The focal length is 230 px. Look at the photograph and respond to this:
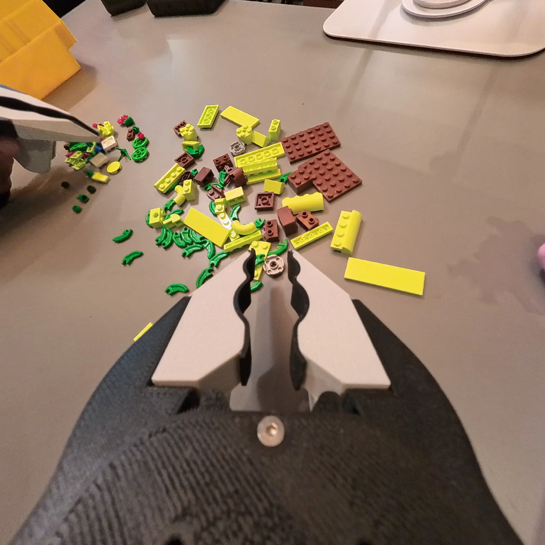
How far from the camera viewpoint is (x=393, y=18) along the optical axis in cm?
26.0

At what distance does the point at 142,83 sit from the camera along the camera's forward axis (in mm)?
320

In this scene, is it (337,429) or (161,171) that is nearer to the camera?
(337,429)

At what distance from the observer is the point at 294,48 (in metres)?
0.283

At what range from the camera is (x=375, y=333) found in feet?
0.257

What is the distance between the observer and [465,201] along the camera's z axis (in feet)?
0.544

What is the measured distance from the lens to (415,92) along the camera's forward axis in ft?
0.709

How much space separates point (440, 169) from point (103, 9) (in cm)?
71.7

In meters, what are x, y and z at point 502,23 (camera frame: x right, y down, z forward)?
(0.223, -0.241, 0.222)

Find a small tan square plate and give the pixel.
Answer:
(109, 142)

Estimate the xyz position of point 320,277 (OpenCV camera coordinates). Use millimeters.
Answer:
(22, 2, 106)

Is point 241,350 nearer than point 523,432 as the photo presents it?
Yes

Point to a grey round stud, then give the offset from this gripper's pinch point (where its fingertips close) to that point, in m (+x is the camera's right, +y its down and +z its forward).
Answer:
(274,265), offset (0.001, 0.009, 0.020)

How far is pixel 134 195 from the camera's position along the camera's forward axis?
0.235m

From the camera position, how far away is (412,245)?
161mm

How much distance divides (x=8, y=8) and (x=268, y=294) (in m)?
0.498

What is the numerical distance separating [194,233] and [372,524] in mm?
197

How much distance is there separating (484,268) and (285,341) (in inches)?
5.35

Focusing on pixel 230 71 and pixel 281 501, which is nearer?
pixel 281 501
